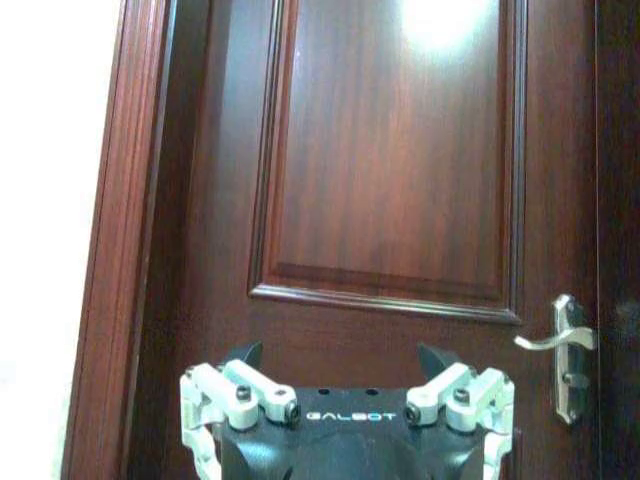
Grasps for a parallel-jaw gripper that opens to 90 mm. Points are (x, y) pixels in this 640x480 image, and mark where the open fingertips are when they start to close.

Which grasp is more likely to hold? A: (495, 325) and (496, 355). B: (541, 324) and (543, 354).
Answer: B

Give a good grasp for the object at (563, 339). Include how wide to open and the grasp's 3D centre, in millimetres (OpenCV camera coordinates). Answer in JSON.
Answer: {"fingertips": [[543, 323], [546, 353]], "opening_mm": 34, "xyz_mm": [339, 110, 498]}

